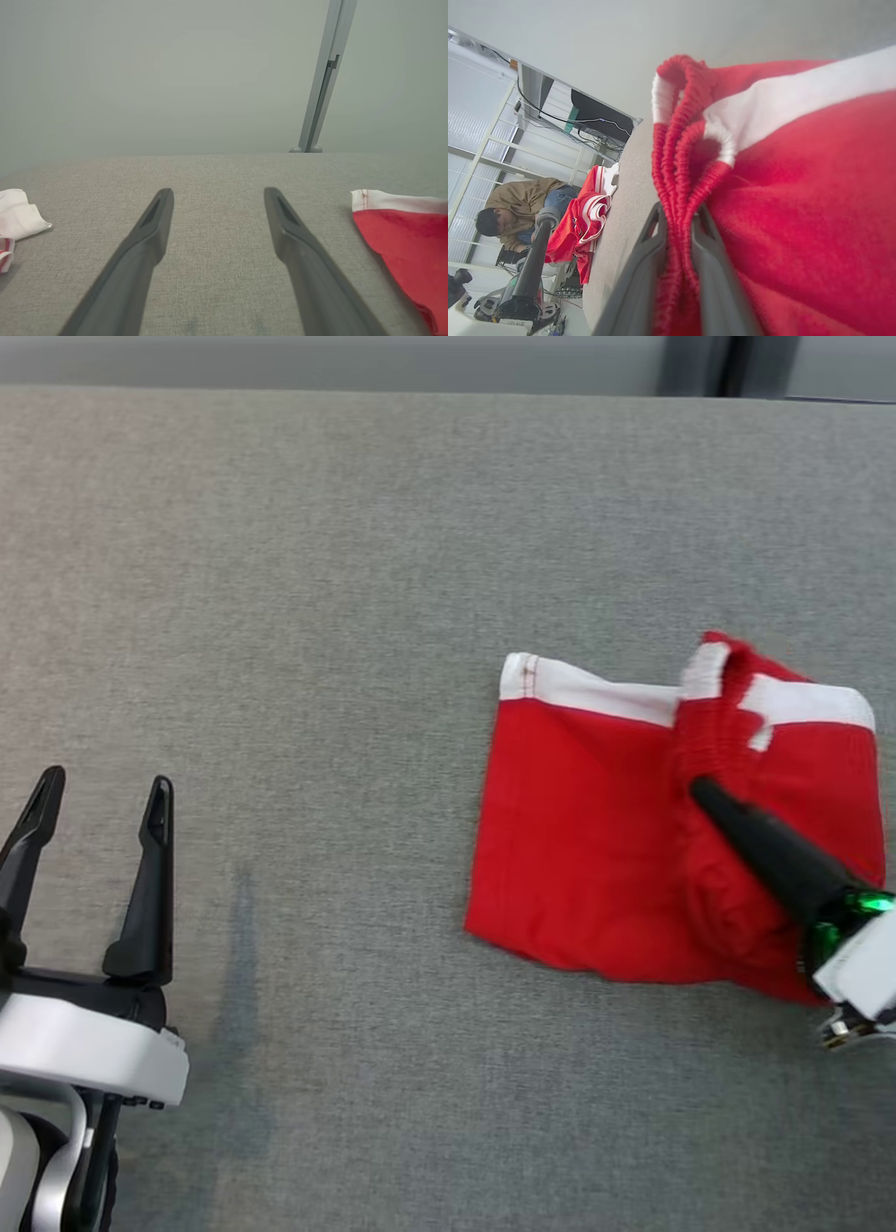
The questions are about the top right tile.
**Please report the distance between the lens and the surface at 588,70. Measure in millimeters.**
~906 mm

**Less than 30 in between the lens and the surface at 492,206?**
no

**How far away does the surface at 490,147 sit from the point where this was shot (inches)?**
~100.1 in

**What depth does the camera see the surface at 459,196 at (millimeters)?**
~2349 mm

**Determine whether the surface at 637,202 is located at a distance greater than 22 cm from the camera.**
yes

